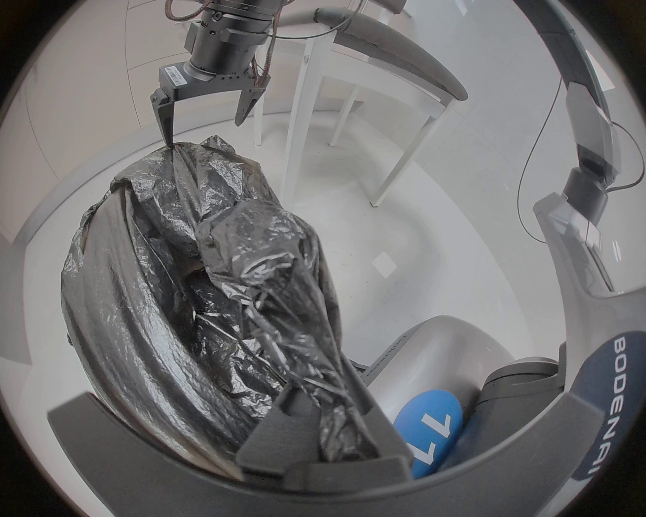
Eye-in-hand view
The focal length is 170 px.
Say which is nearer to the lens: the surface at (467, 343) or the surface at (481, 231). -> The surface at (467, 343)
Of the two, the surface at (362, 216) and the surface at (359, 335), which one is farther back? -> The surface at (362, 216)
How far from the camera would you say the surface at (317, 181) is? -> 23 inches
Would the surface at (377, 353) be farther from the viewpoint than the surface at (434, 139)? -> No
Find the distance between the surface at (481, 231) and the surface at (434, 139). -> 24 inches
